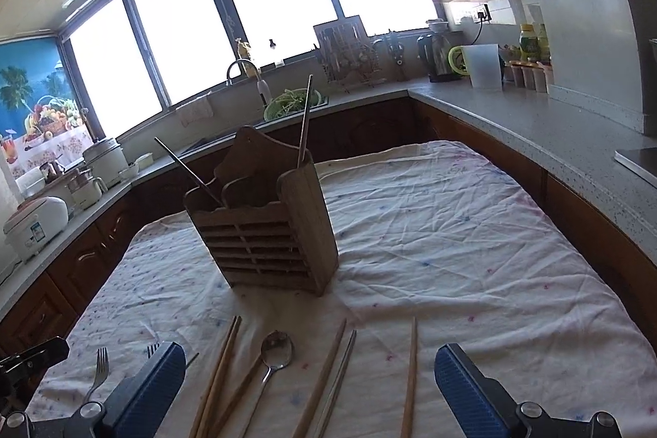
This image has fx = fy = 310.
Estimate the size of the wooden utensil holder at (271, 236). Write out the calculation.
Real size ≈ 18.7 cm
Edges: (235, 136), (279, 287)
Size in the image = √((279 - 235)² + (287 - 136)²) = 157 px
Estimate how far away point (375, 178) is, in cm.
54.8
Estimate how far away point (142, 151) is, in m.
1.89
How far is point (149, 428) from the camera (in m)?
0.08
